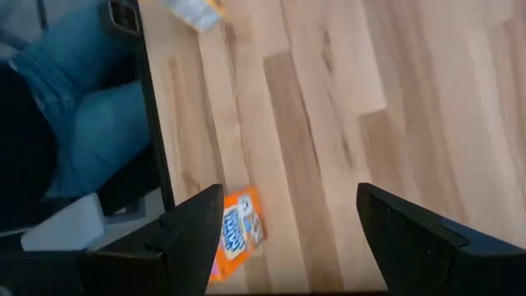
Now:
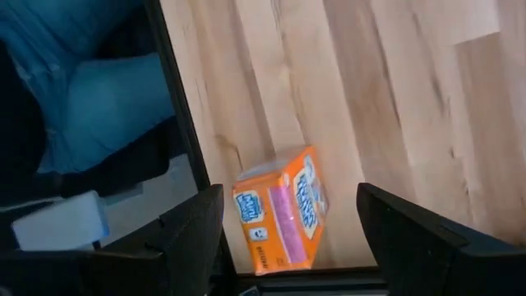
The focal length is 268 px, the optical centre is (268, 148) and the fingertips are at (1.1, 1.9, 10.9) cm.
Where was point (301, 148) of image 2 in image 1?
[244, 187]
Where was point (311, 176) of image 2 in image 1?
[244, 211]
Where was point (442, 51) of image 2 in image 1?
[348, 119]
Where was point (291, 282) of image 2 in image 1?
out of view
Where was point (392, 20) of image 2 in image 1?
[313, 94]
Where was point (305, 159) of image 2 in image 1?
[240, 197]
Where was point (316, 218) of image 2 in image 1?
[244, 245]
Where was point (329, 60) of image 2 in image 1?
[269, 120]
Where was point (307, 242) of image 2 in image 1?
[226, 262]
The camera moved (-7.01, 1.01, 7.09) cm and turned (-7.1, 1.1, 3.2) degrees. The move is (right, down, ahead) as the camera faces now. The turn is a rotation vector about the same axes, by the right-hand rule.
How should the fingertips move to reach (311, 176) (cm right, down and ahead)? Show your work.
Match in image 1: (244, 211)
Lens distortion: small
Corrected for the turn = (244, 211) rotated by (7.1, -1.1, -3.2) degrees = (242, 178)
Disparity in x = 242 − 311 = -69 px
Pixels from centre = 242 − 268 = -26 px
Depth = (focal length × move right − pixels from centre × move ahead) ÷ disparity = (268 × (-7.01) − (-26) × 7.09) ÷ (-69) = (-1878.68 − (-184.34)) ÷ (-69) = -1694.34 ÷ (-69) = 24.6 cm
Right of the camera = (x − centre x) × depth ÷ focal length = (311 − 268) × 24.6 ÷ 268 = 3.9 cm
Down from the camera = (y − centre y) × depth ÷ focal length = (176 − 148) × 24.6 ÷ 268 = 2.6 cm
From the fingertips = (right, down, depth) − fingertips = (3.9, 2.6, 24.6) − (1.1, 1.9, 10.9) = (2.8, 0.7, 13.7) cm
If I closed now, would that point be between the fingertips? no
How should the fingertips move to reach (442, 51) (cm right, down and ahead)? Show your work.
Match in image 1: (348, 119)
Lens distortion: small
Corrected for the turn = (348, 119) rotated by (7.1, -1.1, -3.2) degrees = (341, 81)
Disparity in x = 341 − 442 = -101 px
Pixels from centre = 341 − 268 = 73 px
Depth = (focal length × move right − pixels from centre × move ahead) ÷ disparity = (268 × (-7.01) − 73 × 7.09) ÷ (-101) = (-1878.68 − 517.57) ÷ (-101) = -2396.25 ÷ (-101) = 23.7 cm
Right of the camera ≈ 15.5 cm
Down from the camera ≈ -8.7 cm
From the fingertips = (right, down, depth) − fingertips = (15.5, -8.7, 23.7) − (1.1, 1.9, 10.9) = (14.4, -10.6, 12.8) cm
If I closed now, would that point be between the fingertips? no
